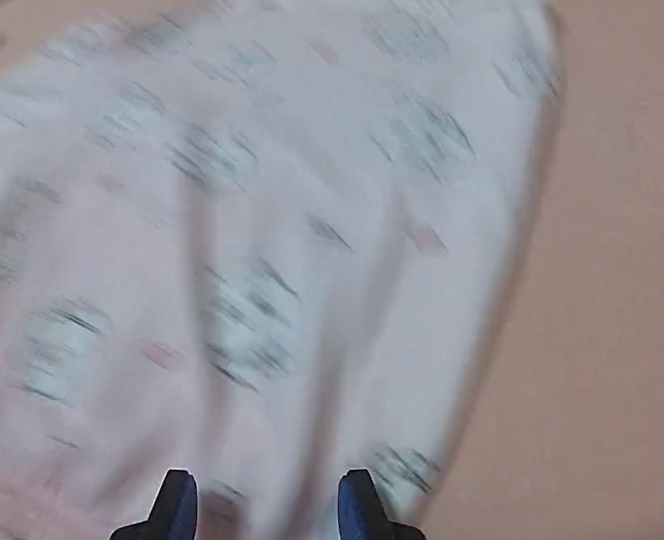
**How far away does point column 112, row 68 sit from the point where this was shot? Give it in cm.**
approximately 29.9 centimetres

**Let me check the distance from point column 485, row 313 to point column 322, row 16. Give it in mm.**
approximately 218 millimetres

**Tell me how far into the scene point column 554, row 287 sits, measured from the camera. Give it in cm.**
approximately 15.3 centimetres

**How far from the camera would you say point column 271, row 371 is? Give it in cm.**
approximately 14.5 centimetres

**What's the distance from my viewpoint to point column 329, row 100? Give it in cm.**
approximately 22.4 centimetres

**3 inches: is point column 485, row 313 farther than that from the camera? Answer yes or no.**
yes

